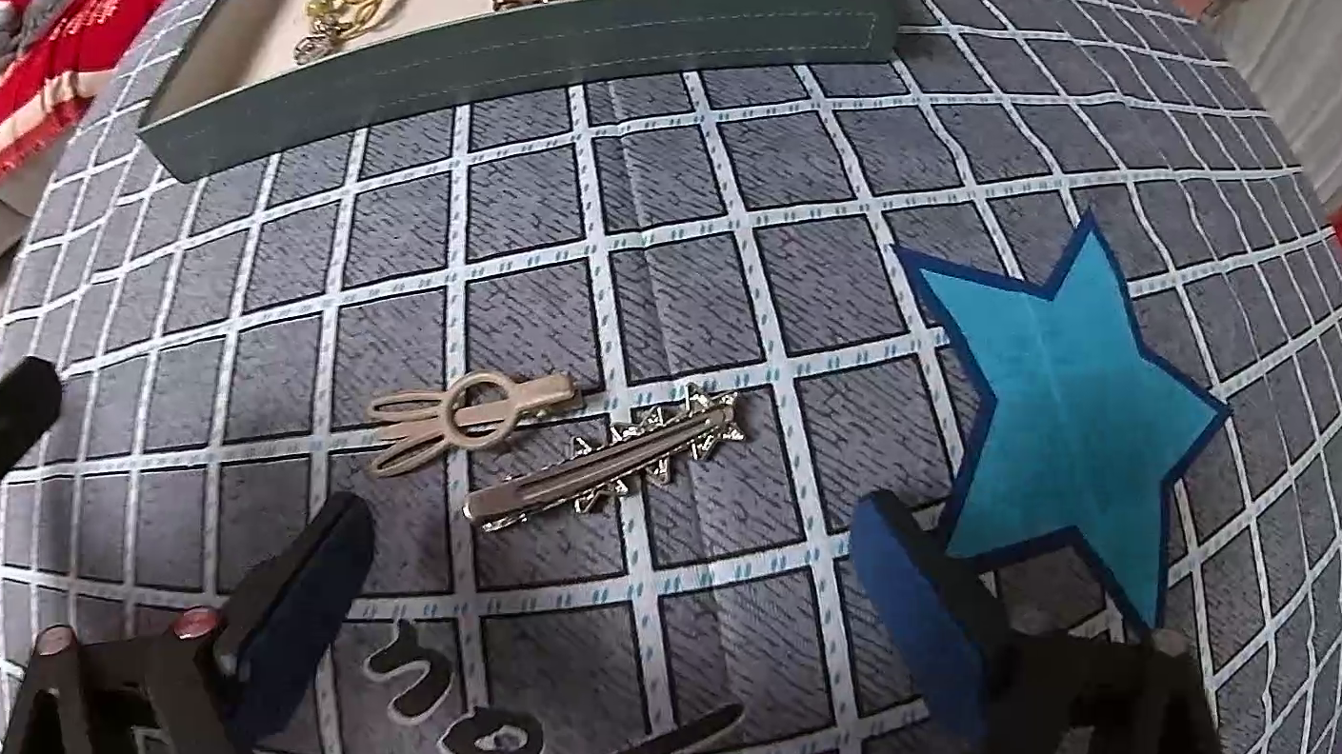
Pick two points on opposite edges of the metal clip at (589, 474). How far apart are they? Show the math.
Real size ≈ 6.4 cm
Edge pixels: (478, 526), (735, 408)
Apparent size = √((735 - 478)² + (526 - 408)²) = 283 px
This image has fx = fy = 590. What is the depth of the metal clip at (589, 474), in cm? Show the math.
Distance from the camera = focal length · real size / apparent size = 590 · 6.4 / 283 = 13.3 cm
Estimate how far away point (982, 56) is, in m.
0.181
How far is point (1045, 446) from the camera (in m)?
0.117
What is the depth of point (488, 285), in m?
0.154
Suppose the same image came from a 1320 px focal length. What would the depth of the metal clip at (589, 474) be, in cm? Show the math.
Distance from the camera = focal length · real size / apparent size = 1320 · 6.4 / 283 = 29.9 cm
